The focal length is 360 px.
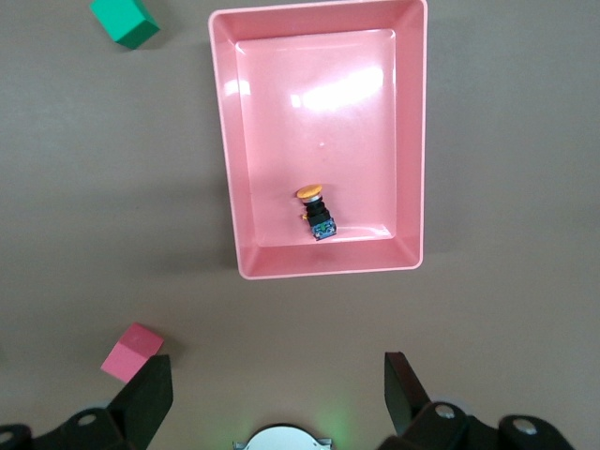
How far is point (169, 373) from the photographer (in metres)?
0.150

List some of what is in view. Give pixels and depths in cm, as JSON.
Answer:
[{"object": "tray", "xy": [230, 158], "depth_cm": 44.6}, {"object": "button", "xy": [314, 211], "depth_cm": 52.9}]

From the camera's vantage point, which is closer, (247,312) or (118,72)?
(118,72)

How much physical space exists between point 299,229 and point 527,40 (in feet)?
1.344

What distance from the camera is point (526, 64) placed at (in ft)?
1.627

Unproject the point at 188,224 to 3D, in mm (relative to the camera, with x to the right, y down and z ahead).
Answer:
(-176, -3, 564)

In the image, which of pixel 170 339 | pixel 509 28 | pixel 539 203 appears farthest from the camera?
pixel 170 339

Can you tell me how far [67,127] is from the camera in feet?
1.714

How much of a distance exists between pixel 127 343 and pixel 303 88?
473 mm

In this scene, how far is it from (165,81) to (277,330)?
1.389 ft

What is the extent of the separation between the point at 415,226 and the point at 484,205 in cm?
15.4

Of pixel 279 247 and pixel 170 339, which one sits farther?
pixel 170 339

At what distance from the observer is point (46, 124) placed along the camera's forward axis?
521mm

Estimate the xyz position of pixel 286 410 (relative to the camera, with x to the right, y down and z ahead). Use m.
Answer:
(-0.029, 0.338, 0.663)

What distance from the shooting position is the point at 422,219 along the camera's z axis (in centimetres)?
45.8

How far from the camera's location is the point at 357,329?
615 millimetres

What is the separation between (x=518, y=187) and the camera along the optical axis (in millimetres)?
544

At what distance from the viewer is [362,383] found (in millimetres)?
647
